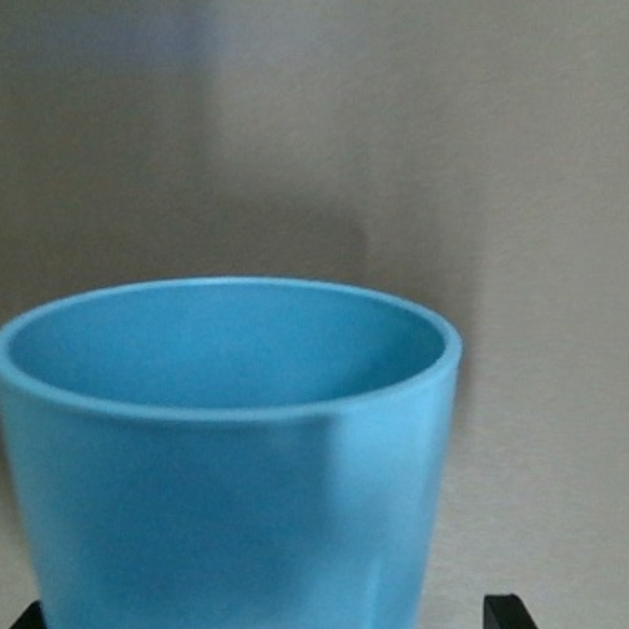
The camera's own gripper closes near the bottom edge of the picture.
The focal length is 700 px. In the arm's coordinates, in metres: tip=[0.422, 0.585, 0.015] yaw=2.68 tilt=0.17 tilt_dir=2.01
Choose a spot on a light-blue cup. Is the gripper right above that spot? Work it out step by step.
Light-blue cup: pixel (225, 443)
Going straight down, the gripper lands at: (279, 611)
Gap right in the picture ≈ -0.010 m
Gap up in the picture ≈ 0.060 m
Picture right, in the arm's axes = (cos(yaw), sin(yaw)) = (cos(2.68), sin(2.68)) = (-0.895, 0.445)
Picture up, in the arm's axes = (-sin(yaw), cos(yaw)) = (-0.445, -0.895)
Move = gap right * picture right + gap up * picture up = -0.010 * (-0.895, 0.445) + 0.060 * (-0.445, -0.895) = (-0.018, -0.058) m
New position = tip + move = (0.422, 0.585) + (-0.018, -0.058) = (0.404, 0.527) m
Distance to move = sqrt((-0.018)^2 + (-0.058)^2) = 0.061 m
Lined up (within 0.02 m)? 0.061 >= 0.02, so no
